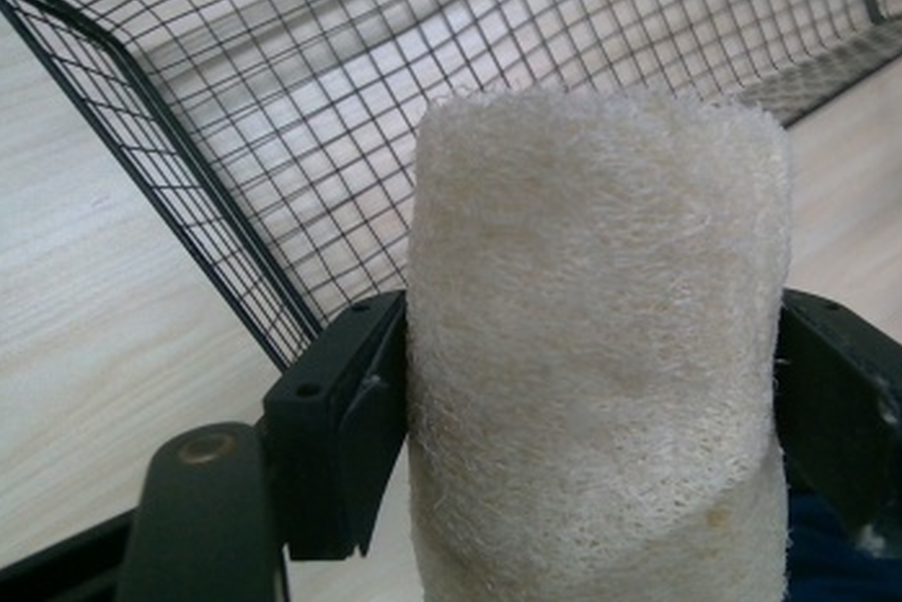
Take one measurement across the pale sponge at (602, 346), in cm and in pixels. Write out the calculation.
Real size: about 5.4 cm
Edges: (409, 346), (774, 346)
Size in the image = 774 - 409 = 365 px
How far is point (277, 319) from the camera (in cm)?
24.8
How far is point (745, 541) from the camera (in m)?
0.079
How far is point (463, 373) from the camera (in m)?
0.078
